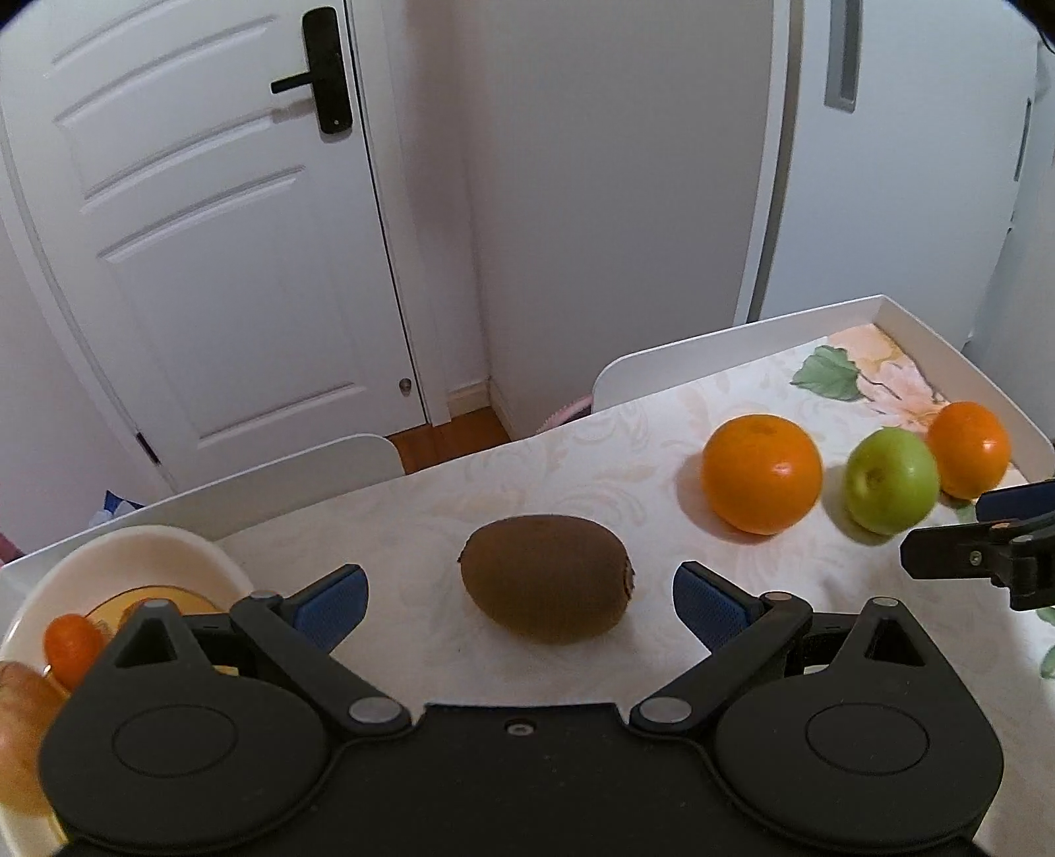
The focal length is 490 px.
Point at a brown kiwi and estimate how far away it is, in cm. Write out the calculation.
Pixel: (546, 579)
Endpoints: (461, 579), (633, 579)
Size in pixels = 633 - 461 = 172 px
Physical size ~ 6.5 cm
Distance = focal length * physical size / size in pixels = 490 * 6.5 / 172 = 18.5 cm
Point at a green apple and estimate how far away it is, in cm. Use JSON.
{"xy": [891, 479], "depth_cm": 18.0}
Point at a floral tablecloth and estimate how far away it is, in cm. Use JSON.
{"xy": [581, 461], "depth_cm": 24.8}
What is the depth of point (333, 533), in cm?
22.3
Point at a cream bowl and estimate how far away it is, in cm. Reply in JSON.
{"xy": [165, 554], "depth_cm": 18.6}
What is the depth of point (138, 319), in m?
0.822
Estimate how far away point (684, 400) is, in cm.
27.2
